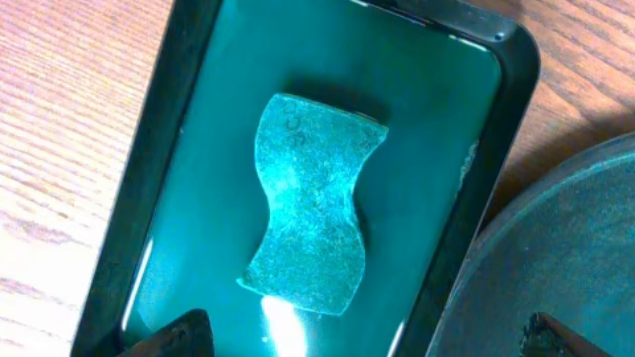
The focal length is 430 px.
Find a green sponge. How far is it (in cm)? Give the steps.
Position in the image: (319, 140)
Edge pixels: (293, 304), (326, 106)
Apparent size = sqrt((326 - 293)**2 + (304 - 106)**2) = 201 px
True size ~ 11.4 cm
Depth = focal length * true size / apparent size = 430 * 11.4 / 201 = 24.4 cm
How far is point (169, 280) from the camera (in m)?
0.269
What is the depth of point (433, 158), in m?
0.264
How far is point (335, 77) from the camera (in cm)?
25.7
